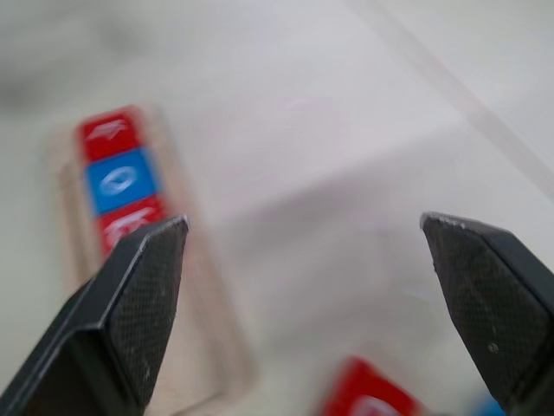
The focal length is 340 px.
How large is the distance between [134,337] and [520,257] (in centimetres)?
7.7

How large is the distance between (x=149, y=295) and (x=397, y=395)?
0.331ft

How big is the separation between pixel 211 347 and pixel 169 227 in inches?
2.82

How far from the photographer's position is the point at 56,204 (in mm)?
172

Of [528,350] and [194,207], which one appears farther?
[194,207]

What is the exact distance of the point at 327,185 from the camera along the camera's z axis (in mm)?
178

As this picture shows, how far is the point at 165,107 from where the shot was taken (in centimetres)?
20.9

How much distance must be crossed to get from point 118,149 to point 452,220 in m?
0.164

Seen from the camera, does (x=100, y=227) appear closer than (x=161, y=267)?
No

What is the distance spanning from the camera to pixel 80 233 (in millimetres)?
162

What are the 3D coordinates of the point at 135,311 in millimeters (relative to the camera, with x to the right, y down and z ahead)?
(-26, 20, 65)

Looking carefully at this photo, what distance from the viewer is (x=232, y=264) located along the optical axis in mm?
158

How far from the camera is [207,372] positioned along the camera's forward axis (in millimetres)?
133

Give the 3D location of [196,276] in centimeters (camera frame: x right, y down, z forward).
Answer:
(-3.4, 3.1, 15.2)

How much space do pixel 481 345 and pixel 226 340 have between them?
9.5 cm

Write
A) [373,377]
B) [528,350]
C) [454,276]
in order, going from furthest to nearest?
[373,377]
[454,276]
[528,350]

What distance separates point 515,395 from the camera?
0.064 metres

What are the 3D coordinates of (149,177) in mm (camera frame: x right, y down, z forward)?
(-63, -15, 174)

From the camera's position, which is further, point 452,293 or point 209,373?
point 209,373

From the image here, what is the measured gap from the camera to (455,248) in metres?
0.083

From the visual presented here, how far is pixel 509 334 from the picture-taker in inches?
2.55

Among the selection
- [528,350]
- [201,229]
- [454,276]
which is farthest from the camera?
[201,229]

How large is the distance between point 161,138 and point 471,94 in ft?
0.619
